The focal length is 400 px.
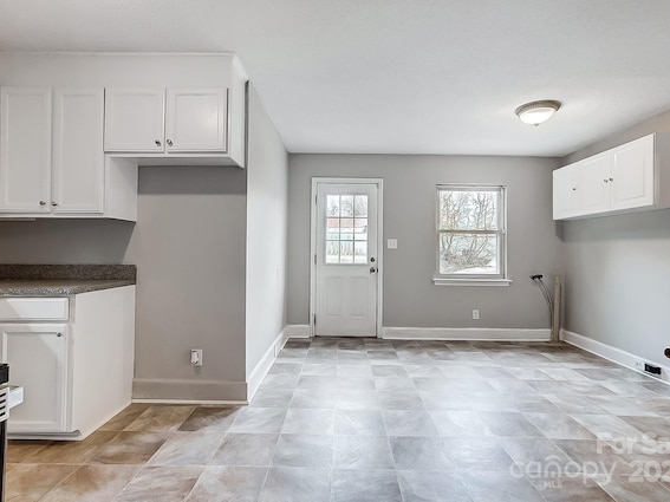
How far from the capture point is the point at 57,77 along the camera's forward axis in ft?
8.64

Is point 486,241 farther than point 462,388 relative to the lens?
Yes

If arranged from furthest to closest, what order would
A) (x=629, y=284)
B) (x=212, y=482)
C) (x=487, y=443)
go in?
1. (x=629, y=284)
2. (x=487, y=443)
3. (x=212, y=482)

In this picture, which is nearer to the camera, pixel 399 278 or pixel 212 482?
pixel 212 482

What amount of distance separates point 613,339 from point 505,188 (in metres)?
2.11

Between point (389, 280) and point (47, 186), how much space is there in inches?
143

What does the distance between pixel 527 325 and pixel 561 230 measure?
50.5 inches

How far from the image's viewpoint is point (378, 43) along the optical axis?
2413 millimetres

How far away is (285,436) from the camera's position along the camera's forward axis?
2.34 metres

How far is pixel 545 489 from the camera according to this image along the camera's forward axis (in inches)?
71.6

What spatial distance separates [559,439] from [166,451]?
2.21 meters

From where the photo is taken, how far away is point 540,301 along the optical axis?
16.5 feet

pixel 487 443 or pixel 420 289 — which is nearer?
pixel 487 443

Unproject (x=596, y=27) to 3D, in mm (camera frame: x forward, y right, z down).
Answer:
(2201, 1449, -1238)

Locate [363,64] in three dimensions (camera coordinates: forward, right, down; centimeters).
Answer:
(269, 19, -125)

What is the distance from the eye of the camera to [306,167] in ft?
16.7

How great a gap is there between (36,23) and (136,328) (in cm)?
195

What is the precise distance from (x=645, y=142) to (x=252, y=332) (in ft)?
11.6

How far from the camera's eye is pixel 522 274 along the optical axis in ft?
16.6

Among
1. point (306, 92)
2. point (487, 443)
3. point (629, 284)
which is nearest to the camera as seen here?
point (487, 443)

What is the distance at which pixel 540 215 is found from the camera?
5.07m

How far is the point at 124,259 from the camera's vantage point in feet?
9.40

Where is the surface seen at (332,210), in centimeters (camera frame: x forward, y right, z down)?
(515, -3, -52)
